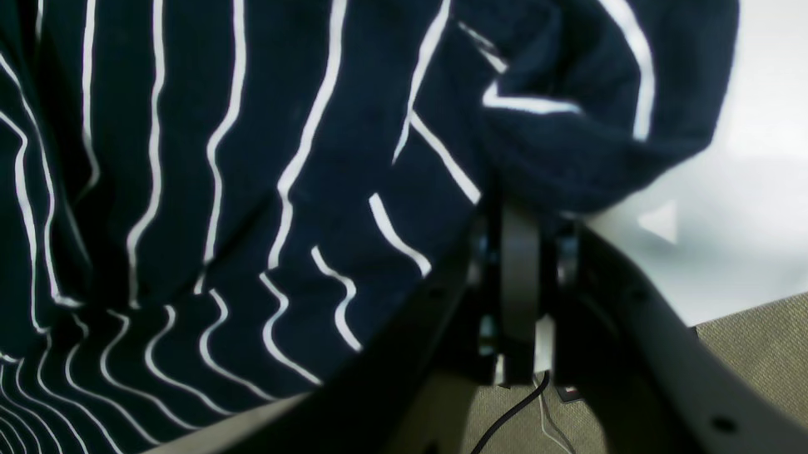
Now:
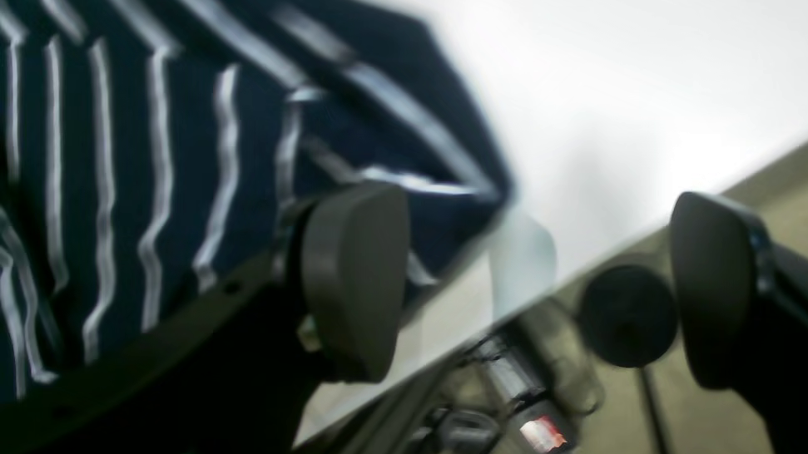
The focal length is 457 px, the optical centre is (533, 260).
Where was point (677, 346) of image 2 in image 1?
hidden
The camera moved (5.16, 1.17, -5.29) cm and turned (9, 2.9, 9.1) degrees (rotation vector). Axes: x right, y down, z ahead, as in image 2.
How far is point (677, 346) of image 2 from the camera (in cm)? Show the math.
Match in image 1: hidden, so can't triangulate
Estimated depth ≈ 96.0 cm
